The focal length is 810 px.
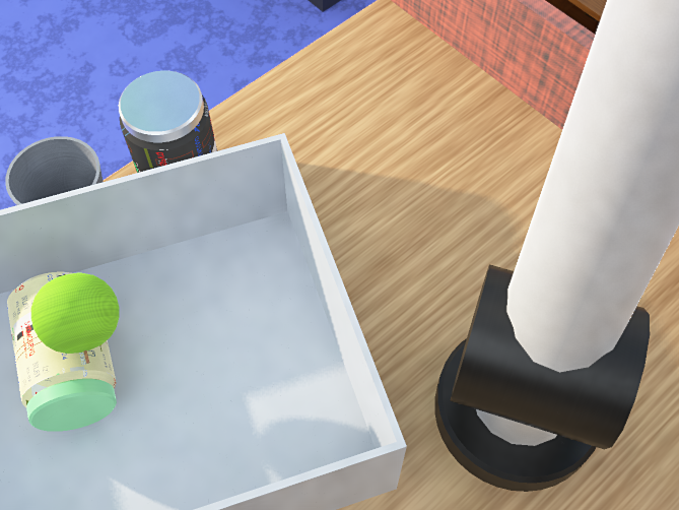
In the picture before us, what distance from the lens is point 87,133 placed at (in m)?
2.017

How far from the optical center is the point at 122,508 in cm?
67.7

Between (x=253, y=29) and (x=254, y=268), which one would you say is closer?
(x=254, y=268)

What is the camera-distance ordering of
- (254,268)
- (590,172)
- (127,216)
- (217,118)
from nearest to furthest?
(590,172) → (127,216) → (254,268) → (217,118)

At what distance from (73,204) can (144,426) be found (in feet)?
0.666

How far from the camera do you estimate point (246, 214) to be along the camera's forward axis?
2.640 feet

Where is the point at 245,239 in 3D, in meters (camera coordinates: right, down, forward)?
(-0.094, -0.016, 0.808)

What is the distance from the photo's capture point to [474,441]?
2.208 feet

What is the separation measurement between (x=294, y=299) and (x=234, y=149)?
0.155 metres

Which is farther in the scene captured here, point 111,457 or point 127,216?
point 127,216

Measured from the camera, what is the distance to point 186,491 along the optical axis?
2.244ft

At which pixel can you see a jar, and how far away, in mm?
[57,375], 654 mm

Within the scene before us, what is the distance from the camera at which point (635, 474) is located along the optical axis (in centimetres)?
69.5

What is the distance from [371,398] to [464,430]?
0.303 feet

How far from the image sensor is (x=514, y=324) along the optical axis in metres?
0.565

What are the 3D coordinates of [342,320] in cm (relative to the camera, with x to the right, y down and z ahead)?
(0.2, 5.4, 67.3)

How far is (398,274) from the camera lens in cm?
79.1

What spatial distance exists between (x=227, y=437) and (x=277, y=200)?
23.5cm
